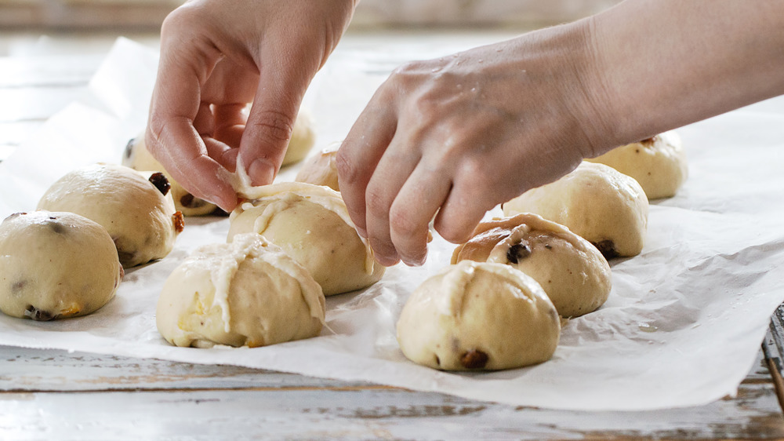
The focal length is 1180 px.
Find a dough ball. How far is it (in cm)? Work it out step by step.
Pixel: (240, 297)
Edges: (158, 301), (321, 293)
Apparent size = √((321 − 158)² + (301 − 293)²) = 163 px
True size ≈ 7.3 cm
Distance = focal length × true size / apparent size = 1180 × 7.3 / 163 = 52.8 cm
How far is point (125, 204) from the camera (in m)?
0.63
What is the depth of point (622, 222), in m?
0.63
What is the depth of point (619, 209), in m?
0.63
